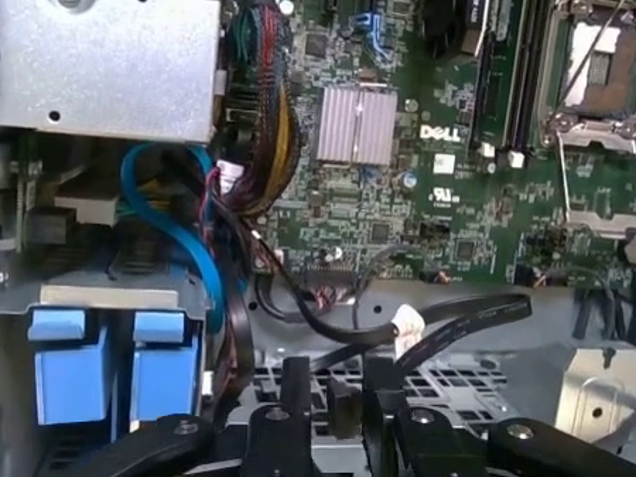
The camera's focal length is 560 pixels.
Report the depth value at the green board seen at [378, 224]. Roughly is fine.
Approximately 34 cm.
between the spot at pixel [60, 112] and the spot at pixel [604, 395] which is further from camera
The spot at pixel [604, 395].
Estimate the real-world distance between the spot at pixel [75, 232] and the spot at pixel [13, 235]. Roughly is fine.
Approximately 5 cm.
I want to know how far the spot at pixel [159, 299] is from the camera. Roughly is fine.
Approximately 19 cm.
